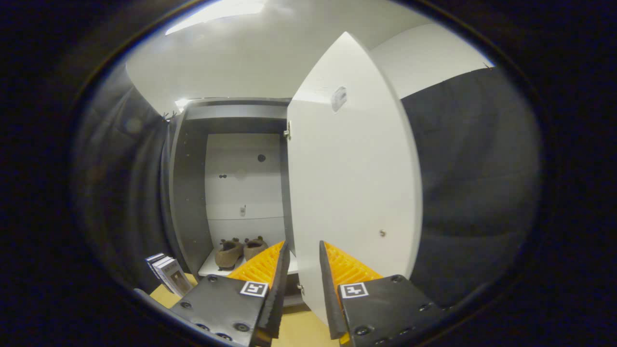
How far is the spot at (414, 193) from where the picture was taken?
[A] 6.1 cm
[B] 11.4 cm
B
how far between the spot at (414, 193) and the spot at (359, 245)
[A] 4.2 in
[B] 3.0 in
A
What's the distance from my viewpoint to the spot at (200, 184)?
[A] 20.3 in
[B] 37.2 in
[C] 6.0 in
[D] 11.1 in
A
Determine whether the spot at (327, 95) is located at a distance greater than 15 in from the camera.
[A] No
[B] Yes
A
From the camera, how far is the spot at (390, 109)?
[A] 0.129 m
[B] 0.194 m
A
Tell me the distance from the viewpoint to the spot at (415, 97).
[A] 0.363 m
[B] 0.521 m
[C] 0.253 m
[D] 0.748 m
D
